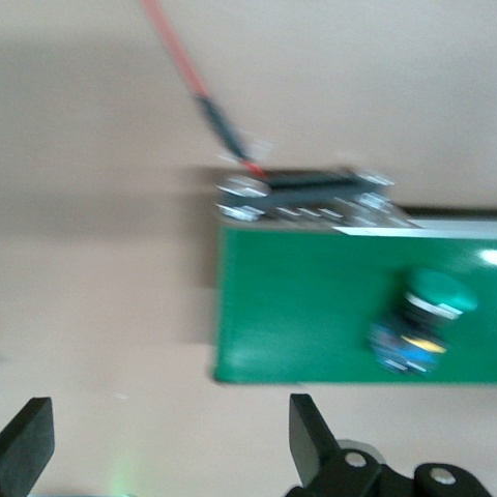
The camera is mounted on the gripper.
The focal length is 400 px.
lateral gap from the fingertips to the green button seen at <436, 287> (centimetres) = 18.0 to the right
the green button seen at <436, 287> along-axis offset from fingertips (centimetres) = 12.4
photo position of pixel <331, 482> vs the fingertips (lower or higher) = lower
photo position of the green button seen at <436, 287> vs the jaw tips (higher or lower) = higher
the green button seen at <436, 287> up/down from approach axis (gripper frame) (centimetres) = 2.7 up
